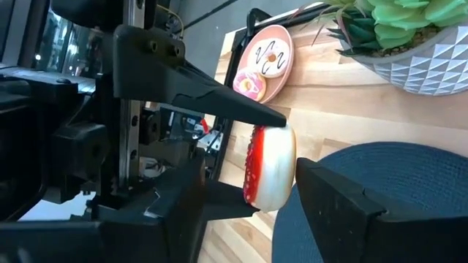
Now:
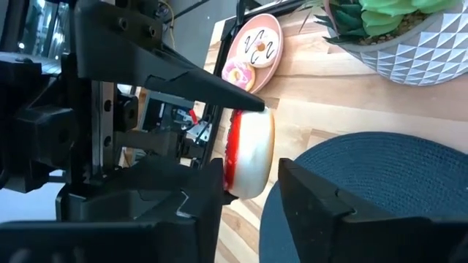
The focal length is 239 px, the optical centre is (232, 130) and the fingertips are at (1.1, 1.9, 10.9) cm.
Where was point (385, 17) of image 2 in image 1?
[398, 30]
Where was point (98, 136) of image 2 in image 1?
[125, 150]
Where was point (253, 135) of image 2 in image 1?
[275, 150]
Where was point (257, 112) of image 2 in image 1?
[279, 127]
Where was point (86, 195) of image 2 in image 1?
[116, 207]
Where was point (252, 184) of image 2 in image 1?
[275, 197]
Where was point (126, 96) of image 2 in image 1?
[149, 111]
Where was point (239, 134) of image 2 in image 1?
[262, 149]
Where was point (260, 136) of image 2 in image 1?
[283, 151]
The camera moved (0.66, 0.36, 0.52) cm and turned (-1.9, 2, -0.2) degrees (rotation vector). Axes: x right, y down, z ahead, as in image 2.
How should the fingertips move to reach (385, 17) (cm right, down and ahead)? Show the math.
Match in image 1: (398, 30)
Lens distortion: small
Without the rotation = (398, 30) rotated by (1.9, -2, 0.2) degrees = (389, 24)
Parallax in y = 24 − 17 = 7 px, too small to triangulate
Estimated depth ≈ 19.4 cm
Right of the camera ≈ 12.6 cm
Down from the camera ≈ -9.3 cm
Offset = (right, down, depth) − fingertips = (12.6, -9.3, 19.4) − (1.1, 1.9, 10.9) = (11.5, -11.2, 8.5) cm
Would the fingertips close on that exact spot? no
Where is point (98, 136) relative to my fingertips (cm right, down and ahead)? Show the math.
Match in image 1: (125, 150)
Lens distortion: small
Without the rotation = (125, 150) rotated by (1.9, -2, 0.2) degrees = (115, 142)
Parallax in x = 115 − 98 = 17 px
Pixels from centre = 115 − 232 = -117 px
Depth = (focal length × move right − pixels from centre × move ahead) ÷ parallax = (239 × 0.66 − (-117) × 0.52) ÷ 17 = (157.74 − (-60.84)) ÷ 17 = 218.58 ÷ 17 = 12.9 cm
Right of the camera = (x − centre x) × depth ÷ focal length = (98 − 232) × 12.9 ÷ 239 = -7.2 cm
Down from the camera = (y − centre y) × depth ÷ focal length = (136 − 130) × 12.9 ÷ 239 = 0.3 cm
Offset = (right, down, depth) − fingertips = (-7.2, 0.3, 12.9) − (1.1, 1.9, 10.9) = (-8.3, -1.6, 2.0) cm
Would the fingertips close on that exact spot? no
